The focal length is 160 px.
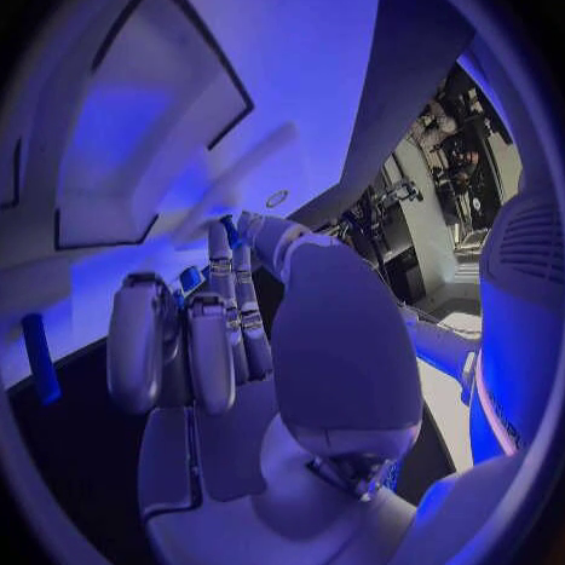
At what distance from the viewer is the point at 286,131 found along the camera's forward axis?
7.8 cm

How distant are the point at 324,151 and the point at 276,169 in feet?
0.16

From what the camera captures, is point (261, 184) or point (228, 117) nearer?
point (228, 117)

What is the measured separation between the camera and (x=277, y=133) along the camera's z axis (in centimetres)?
7.6

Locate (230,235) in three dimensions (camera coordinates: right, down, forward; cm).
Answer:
(-4.0, -2.9, 11.9)

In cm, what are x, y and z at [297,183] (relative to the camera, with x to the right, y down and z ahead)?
(1.5, -7.8, 14.8)

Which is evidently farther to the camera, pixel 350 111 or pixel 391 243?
pixel 391 243

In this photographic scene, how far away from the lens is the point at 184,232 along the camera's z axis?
4.23 inches

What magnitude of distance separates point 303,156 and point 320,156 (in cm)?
2.4

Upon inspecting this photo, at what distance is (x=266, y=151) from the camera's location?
8.4 centimetres

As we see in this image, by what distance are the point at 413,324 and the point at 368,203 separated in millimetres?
377

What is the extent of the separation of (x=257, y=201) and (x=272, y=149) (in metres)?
0.05

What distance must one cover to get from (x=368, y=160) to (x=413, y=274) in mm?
3384

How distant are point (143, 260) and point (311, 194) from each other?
0.20 metres

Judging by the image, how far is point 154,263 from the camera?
0.11 metres

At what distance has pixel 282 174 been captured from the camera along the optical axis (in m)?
0.12

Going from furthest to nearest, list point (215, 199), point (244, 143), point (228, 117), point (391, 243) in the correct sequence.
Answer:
1. point (391, 243)
2. point (215, 199)
3. point (244, 143)
4. point (228, 117)

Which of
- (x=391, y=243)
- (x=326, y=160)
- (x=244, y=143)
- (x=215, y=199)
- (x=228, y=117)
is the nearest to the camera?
(x=228, y=117)

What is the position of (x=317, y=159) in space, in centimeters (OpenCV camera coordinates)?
(3.1, -8.6, 12.6)

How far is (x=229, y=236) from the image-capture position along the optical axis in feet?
0.39

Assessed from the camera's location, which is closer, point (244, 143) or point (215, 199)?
point (244, 143)

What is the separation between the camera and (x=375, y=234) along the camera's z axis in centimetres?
57.8

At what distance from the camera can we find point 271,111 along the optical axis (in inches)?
2.41
